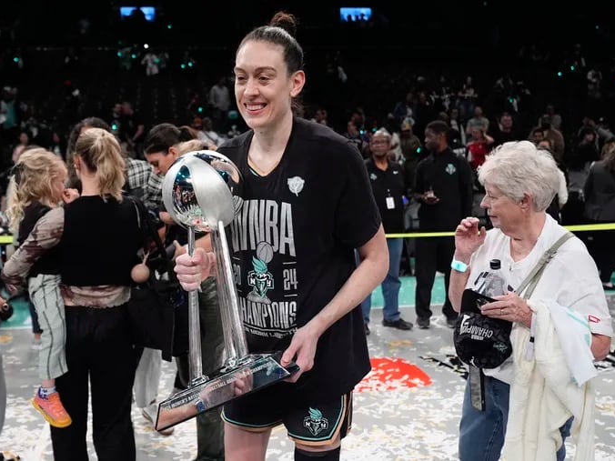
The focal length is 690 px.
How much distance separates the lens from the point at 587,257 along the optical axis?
86.4 inches

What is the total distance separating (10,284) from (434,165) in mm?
4034

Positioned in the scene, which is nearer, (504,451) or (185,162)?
(185,162)

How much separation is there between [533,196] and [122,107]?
35.9ft

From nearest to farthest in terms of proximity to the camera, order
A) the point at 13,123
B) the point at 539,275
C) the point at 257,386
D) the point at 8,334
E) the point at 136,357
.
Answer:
the point at 257,386 → the point at 539,275 → the point at 136,357 → the point at 8,334 → the point at 13,123

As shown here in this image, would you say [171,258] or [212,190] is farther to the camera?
[171,258]

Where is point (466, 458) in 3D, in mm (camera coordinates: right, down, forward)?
(577, 830, 2506)

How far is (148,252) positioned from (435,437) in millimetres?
1890

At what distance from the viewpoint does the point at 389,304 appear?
587 cm

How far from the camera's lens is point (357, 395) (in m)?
4.35

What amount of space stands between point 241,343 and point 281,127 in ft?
1.96

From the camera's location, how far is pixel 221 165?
1.75 metres

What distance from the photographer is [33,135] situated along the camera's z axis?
10.6m

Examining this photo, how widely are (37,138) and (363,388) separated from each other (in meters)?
7.60

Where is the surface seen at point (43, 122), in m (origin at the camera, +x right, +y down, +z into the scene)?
(-4.87, -2.00, 12.63)

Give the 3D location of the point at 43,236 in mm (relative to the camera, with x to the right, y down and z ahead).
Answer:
(-1051, 25, 2723)

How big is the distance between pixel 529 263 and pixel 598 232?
5.69m

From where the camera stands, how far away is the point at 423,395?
4344mm

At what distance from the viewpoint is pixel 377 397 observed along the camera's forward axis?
4302 millimetres

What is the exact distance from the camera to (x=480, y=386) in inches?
94.9

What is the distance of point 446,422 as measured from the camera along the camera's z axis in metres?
3.93

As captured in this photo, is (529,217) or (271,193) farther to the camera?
(529,217)

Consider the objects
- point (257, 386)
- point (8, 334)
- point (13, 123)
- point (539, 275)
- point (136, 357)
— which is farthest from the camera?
point (13, 123)
